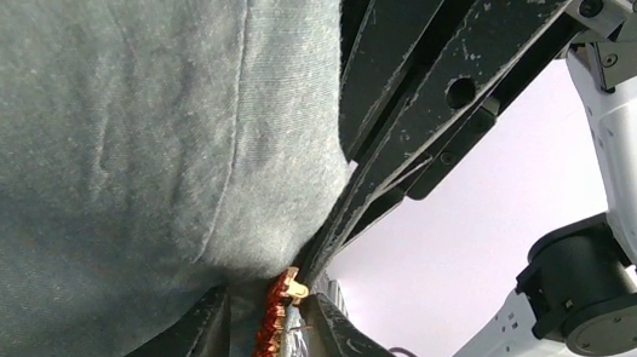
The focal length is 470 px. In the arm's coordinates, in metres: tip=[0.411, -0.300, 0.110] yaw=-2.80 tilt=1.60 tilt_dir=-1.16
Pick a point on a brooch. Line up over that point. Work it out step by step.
Brooch: at (270, 332)
Where the gripper would land: (256, 306)
Error right in the picture: about -0.004 m
Error up in the picture: about -0.014 m
Picture right, in the arm's axes = (cos(yaw), sin(yaw)) = (cos(-2.80), sin(-2.80)) = (-0.942, -0.335)
Picture up, in the arm's axes = (-sin(yaw), cos(yaw)) = (0.335, -0.942)
Move = error right * picture right + error up * picture up = -0.004 * (-0.942, -0.335) + (-0.014) * (0.335, -0.942) = (-0.001, 0.015) m
Target = tip + move = (0.411, -0.300) + (-0.001, 0.015) = (0.410, -0.285) m
Length of the move = sqrt((-0.001)^2 + 0.015^2) = 0.015 m
Lined up already (within 0.02 m)? 0.015 < 0.02, so yes
